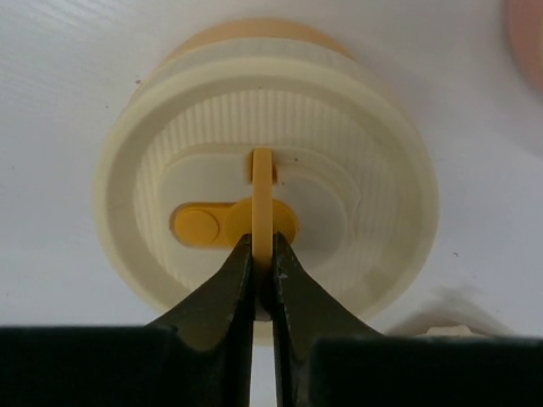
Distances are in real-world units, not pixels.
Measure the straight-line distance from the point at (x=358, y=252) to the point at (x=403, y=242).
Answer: 16 mm
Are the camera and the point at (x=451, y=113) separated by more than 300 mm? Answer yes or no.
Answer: no
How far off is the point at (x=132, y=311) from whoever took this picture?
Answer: 296 mm
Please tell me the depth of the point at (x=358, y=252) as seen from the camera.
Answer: 159 mm
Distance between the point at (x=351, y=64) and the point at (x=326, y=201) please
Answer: 43 mm
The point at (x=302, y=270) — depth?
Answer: 113 mm
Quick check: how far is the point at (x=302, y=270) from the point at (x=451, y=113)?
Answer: 136 mm
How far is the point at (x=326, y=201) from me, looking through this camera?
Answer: 144 mm
